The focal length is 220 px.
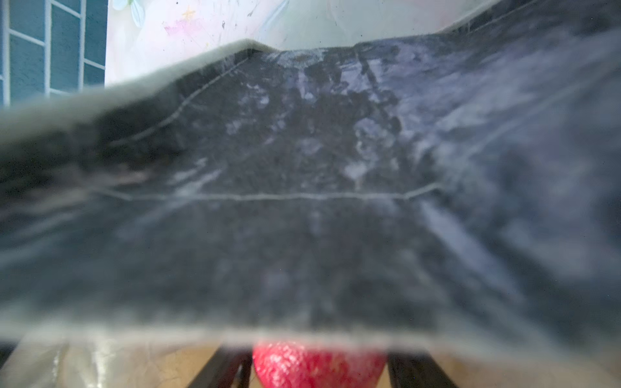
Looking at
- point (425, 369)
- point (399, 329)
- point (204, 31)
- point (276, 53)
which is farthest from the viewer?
point (204, 31)

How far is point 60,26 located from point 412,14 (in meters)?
0.547

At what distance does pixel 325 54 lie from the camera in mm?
130

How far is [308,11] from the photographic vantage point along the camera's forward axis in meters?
0.247

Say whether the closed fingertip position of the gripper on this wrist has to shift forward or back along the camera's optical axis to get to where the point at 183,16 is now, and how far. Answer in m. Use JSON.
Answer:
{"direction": "forward", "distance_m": 0.216}

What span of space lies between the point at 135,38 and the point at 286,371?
1.607ft

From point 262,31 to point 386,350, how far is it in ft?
1.066

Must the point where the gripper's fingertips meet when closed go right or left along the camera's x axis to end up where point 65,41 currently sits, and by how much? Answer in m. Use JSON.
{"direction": "left", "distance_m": 0.423}

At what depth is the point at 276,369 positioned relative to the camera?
0.255 ft

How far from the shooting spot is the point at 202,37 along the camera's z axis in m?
0.301

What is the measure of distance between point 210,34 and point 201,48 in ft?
0.070

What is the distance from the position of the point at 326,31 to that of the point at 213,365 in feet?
0.944

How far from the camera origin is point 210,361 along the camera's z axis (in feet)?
0.225

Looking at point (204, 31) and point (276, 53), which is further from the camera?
point (204, 31)

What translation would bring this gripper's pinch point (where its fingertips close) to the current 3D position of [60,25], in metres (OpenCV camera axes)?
(-0.420, -0.326, 0.268)

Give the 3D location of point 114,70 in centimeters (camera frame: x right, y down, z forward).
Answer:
(-34.2, -21.1, 37.1)

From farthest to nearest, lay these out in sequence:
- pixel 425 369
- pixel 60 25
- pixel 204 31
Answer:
pixel 60 25 > pixel 204 31 > pixel 425 369

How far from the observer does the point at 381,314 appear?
0.073ft

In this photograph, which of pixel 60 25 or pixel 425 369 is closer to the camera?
pixel 425 369

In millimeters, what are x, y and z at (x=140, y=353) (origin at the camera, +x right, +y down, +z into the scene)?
(-110, 88, 136)

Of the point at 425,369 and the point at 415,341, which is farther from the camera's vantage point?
the point at 425,369

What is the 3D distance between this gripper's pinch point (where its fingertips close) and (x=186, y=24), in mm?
403

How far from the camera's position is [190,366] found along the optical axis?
0.159 meters

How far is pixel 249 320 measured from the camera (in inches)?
0.88

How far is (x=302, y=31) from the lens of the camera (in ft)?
0.824

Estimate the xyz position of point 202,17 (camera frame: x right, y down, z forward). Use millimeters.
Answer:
(-155, -237, 298)

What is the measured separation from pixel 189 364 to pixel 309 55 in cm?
21.4
